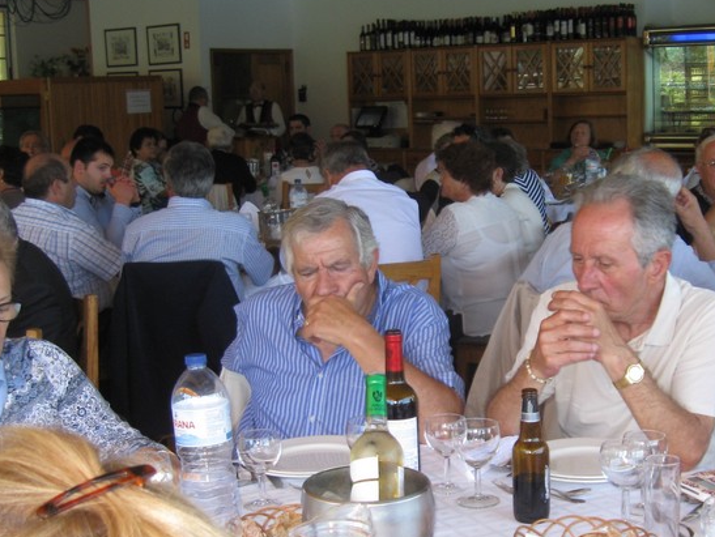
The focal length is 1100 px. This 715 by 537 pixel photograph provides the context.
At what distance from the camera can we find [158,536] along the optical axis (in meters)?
0.77

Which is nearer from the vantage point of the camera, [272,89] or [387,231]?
[387,231]

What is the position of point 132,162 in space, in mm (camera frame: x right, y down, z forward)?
(-1538, -727, 7671)

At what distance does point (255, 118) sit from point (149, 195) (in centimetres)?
615

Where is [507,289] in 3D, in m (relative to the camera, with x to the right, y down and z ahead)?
(0.74, 0.10, 5.35)

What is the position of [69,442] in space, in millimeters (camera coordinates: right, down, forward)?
(-231, 140, 901)

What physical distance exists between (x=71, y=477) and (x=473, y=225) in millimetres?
4583

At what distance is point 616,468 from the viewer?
6.41 ft

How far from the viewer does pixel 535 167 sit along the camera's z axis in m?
12.1

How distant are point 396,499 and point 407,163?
1128cm

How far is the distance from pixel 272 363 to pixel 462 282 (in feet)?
8.38

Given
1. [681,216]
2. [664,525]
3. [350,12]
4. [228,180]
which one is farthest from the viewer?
[350,12]

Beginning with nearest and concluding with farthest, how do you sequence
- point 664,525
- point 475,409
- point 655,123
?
point 664,525, point 475,409, point 655,123

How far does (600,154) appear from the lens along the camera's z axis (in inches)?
393

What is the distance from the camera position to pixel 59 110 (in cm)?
1160

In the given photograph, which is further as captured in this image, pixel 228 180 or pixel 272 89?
pixel 272 89

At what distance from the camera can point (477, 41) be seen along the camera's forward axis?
12.1 m

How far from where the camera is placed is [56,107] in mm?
11600

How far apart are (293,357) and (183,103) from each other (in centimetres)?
1096

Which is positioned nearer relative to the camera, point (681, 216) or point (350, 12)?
point (681, 216)

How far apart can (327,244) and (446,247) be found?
8.25 feet

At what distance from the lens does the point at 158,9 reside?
13.5m

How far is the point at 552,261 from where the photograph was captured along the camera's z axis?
4346mm
